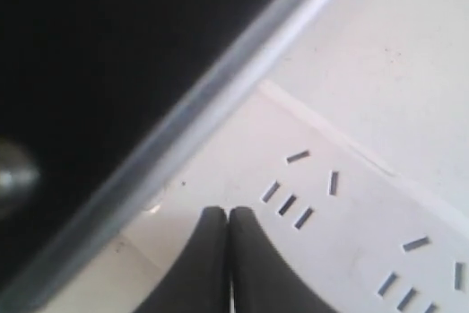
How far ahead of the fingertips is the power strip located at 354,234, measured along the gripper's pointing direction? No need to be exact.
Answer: 0.04 m
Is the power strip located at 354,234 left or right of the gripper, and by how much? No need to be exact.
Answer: right by 0.05 m
